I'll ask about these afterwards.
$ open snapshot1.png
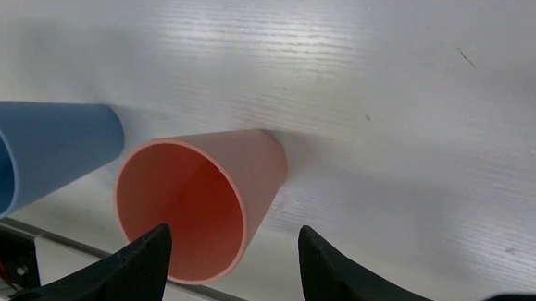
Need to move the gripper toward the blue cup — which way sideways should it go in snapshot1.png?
left
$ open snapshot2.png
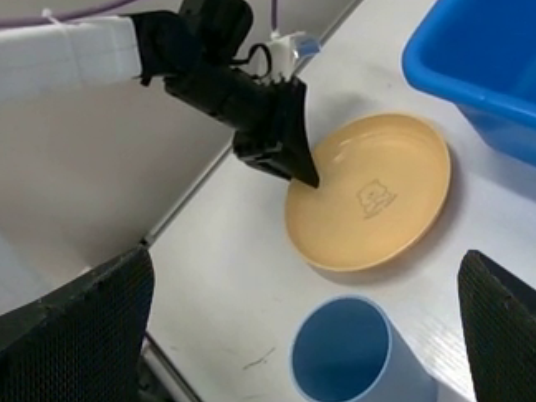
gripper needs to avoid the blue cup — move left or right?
left
